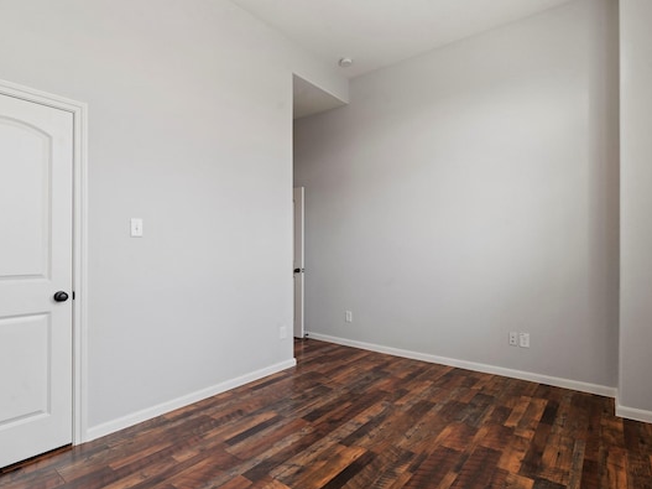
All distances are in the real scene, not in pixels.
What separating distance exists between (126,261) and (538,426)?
3029 millimetres

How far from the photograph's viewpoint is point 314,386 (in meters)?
3.43

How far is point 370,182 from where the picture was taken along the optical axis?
15.3 ft

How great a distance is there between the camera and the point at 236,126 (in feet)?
11.4

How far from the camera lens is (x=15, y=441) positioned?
2.22 metres

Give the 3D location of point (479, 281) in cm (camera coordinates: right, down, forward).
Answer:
(152, 37, 387)

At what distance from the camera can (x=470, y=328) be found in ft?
12.9

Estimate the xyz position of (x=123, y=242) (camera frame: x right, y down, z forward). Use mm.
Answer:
(-1378, -17, 2687)

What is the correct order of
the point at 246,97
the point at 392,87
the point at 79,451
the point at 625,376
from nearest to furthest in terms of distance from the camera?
the point at 79,451, the point at 625,376, the point at 246,97, the point at 392,87

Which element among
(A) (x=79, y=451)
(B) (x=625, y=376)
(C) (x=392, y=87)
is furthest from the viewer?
(C) (x=392, y=87)

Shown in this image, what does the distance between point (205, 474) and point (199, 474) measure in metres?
0.03

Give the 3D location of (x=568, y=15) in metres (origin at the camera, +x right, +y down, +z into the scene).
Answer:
(2.12, -2.00, 3.39)

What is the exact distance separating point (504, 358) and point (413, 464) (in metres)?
1.98

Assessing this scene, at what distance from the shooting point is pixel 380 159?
4588 mm

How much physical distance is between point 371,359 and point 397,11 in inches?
135

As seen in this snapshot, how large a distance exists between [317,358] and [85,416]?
2.31 metres

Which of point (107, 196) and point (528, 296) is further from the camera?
point (528, 296)

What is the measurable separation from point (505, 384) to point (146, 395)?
2.97 meters

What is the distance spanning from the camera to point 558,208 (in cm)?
343

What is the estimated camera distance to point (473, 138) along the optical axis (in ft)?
12.8

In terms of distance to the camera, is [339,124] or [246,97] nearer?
[246,97]

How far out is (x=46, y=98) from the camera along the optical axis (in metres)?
2.32

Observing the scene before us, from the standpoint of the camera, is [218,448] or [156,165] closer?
[218,448]
